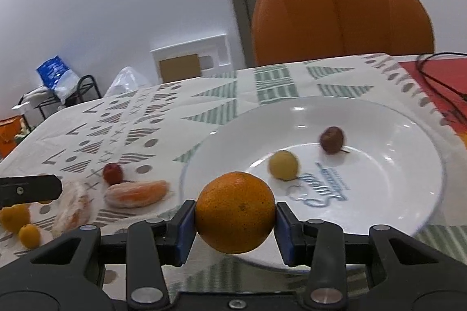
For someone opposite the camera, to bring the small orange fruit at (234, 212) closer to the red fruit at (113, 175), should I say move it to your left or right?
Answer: Right.
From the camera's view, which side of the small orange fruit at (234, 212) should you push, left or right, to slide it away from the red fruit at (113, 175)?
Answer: Left.
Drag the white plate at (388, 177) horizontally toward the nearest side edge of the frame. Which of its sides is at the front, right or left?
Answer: Right.
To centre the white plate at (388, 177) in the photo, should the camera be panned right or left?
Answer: Right.
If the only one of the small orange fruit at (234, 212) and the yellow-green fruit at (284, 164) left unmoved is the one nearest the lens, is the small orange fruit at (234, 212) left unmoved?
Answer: Yes.
